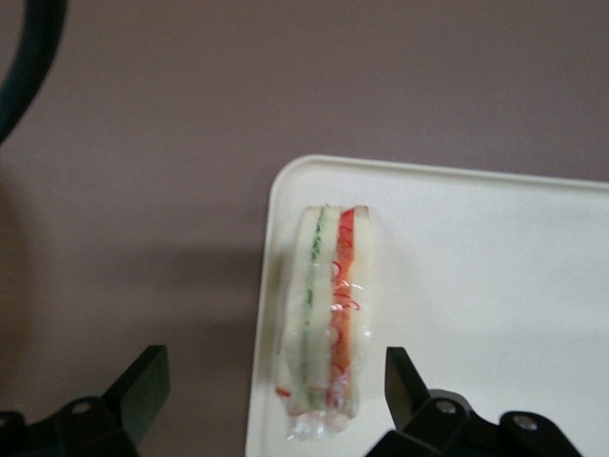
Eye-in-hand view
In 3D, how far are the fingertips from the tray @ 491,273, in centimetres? 19.2 centimetres
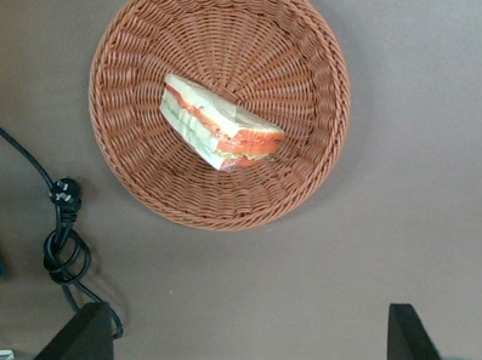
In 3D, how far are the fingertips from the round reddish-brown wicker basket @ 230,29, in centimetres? 43.8 centimetres
